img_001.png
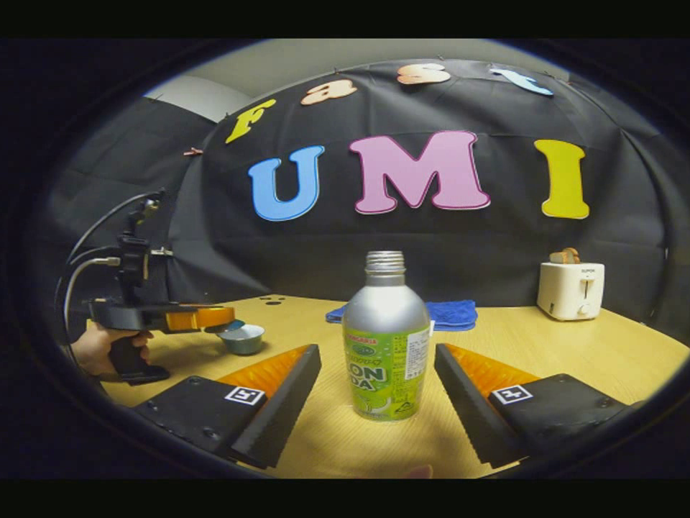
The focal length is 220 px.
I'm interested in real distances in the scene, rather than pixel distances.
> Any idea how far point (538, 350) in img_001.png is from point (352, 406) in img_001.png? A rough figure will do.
They're about 32cm apart.
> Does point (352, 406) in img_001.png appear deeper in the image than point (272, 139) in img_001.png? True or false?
False.
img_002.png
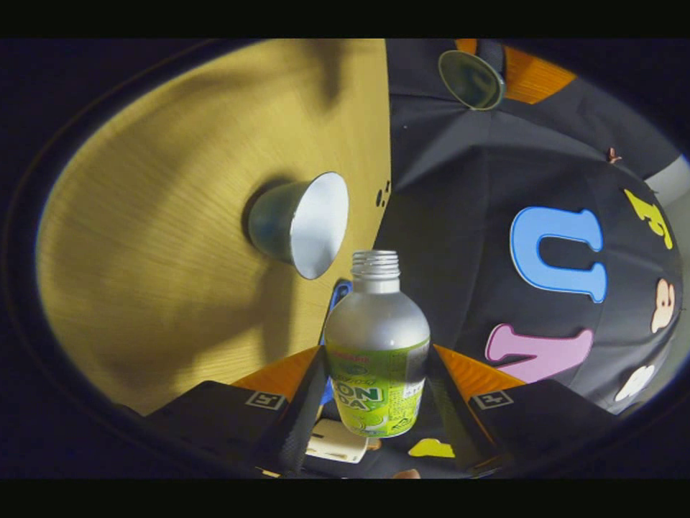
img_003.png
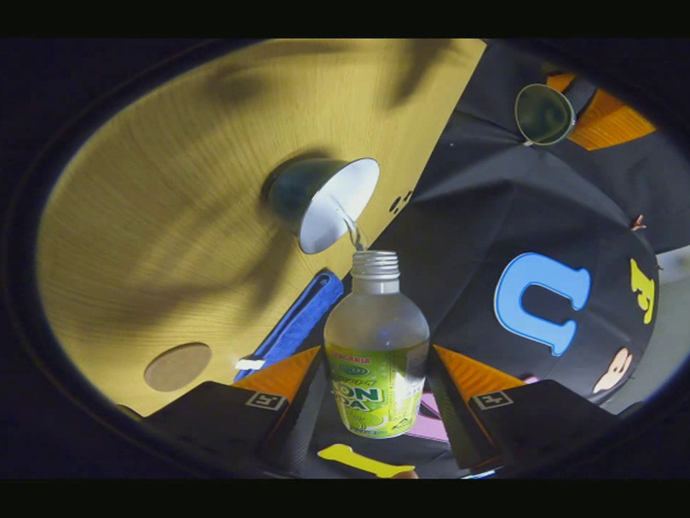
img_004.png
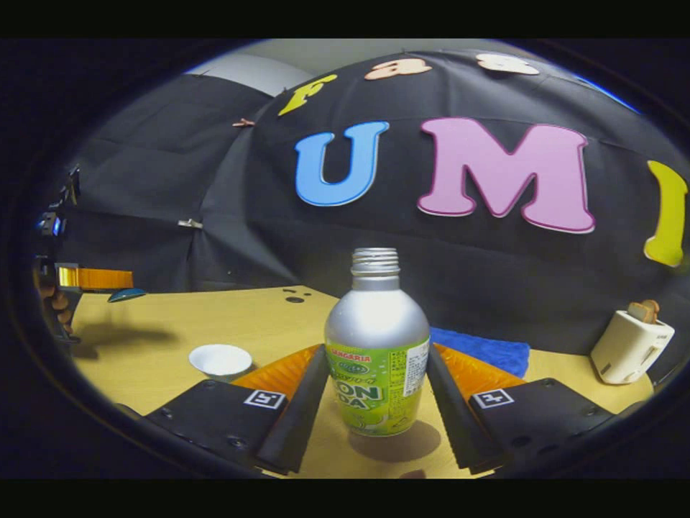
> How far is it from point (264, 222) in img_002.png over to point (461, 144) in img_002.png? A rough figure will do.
It's about 58cm.
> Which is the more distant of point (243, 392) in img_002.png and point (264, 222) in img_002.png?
It's point (264, 222) in img_002.png.
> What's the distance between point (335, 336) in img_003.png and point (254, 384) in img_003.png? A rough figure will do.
Roughly 6cm in a straight line.
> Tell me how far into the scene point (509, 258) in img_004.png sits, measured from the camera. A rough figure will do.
The camera is 38cm from point (509, 258) in img_004.png.
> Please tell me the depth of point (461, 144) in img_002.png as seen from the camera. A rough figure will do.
It's about 44cm away.
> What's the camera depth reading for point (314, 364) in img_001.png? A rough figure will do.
It's 13cm away.
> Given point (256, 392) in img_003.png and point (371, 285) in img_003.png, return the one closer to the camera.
Point (256, 392) in img_003.png, by the look of it.
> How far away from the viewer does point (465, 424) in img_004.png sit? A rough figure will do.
It's roughly 5cm from the lens.
